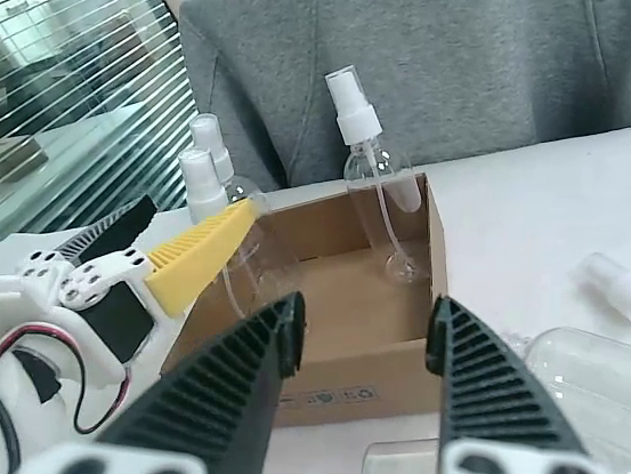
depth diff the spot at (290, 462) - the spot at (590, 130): -20.7 cm.
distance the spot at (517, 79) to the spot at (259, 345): 41.4 cm.
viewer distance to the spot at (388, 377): 26.0 cm.
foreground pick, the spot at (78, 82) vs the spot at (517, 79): The spot at (517, 79).
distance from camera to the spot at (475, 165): 47.3 cm.
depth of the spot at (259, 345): 11.2 cm.
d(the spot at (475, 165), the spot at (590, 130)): 12.9 cm.
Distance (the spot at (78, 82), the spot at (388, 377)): 102.1 cm.
